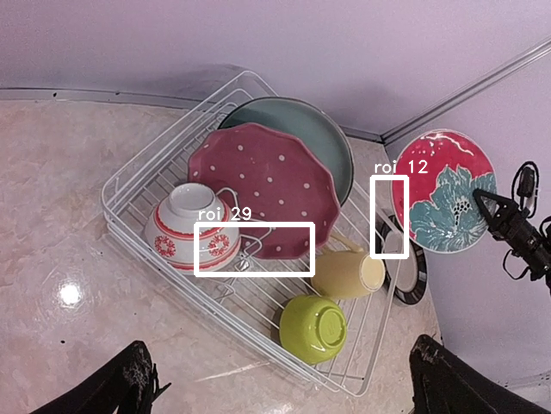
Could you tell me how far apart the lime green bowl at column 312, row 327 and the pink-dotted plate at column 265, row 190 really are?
Roughly 19.5 centimeters.
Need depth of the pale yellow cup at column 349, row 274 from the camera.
Roughly 42.5 centimeters.
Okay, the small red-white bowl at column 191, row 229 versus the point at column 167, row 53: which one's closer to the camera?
The small red-white bowl at column 191, row 229.
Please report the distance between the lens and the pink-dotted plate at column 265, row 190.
Roughly 36.8 centimeters.
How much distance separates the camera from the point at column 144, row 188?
Roughly 37.3 centimeters.
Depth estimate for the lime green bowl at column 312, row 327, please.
Roughly 38.9 centimeters.
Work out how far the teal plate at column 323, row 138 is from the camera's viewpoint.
Roughly 35.6 centimeters.
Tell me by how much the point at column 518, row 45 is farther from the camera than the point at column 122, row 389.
Roughly 43.7 centimeters.
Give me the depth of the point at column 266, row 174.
Roughly 35.6 centimeters.
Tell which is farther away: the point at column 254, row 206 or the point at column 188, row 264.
The point at column 254, row 206.
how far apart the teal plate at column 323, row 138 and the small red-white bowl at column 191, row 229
Roughly 18.5 centimeters.
